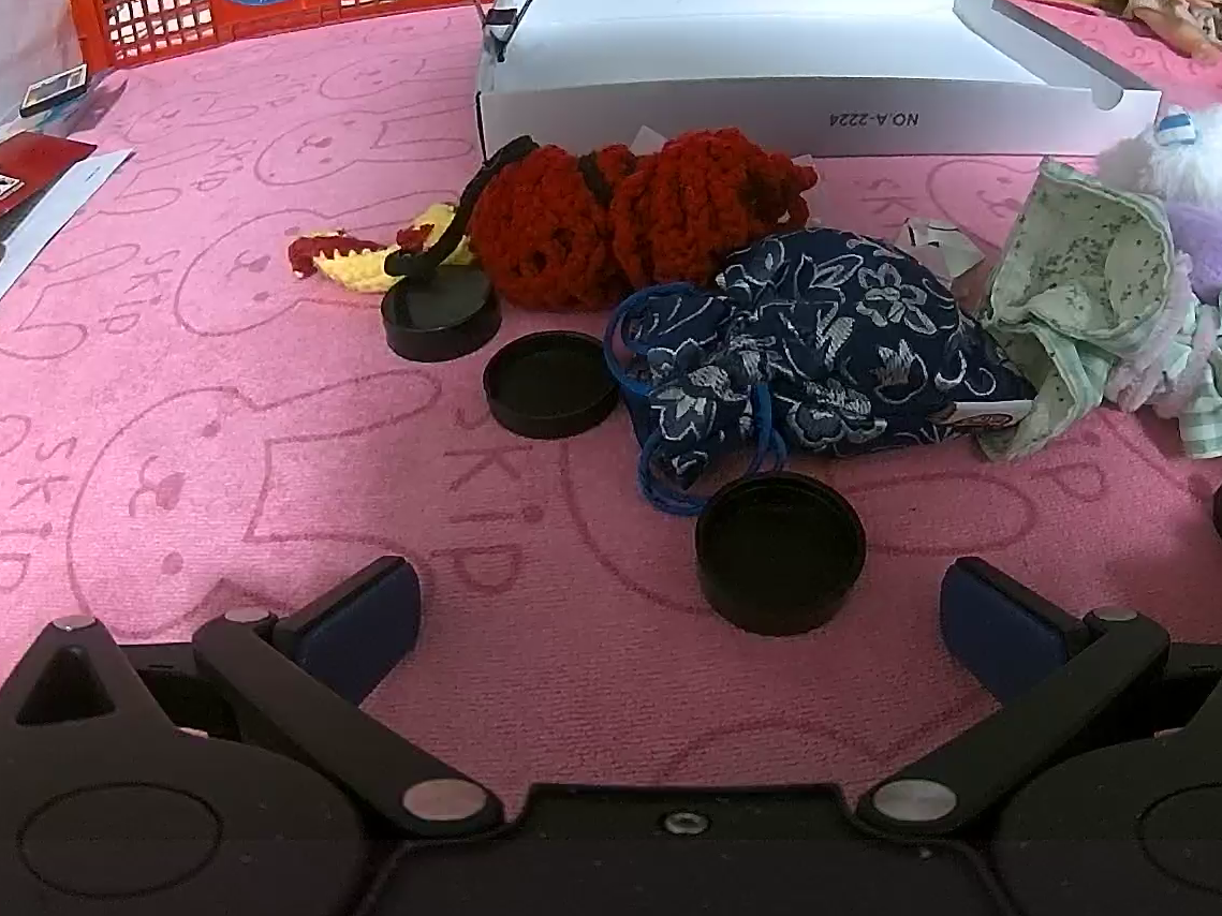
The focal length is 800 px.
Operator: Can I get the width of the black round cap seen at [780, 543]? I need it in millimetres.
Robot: around 33 mm
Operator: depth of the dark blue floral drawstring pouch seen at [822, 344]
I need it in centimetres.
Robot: around 16.8 cm
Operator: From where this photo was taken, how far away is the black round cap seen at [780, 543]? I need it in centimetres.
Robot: around 15.7 cm
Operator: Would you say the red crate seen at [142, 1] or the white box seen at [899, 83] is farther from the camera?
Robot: the red crate
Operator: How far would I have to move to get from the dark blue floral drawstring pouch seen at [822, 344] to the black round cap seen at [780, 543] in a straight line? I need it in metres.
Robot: around 0.043 m
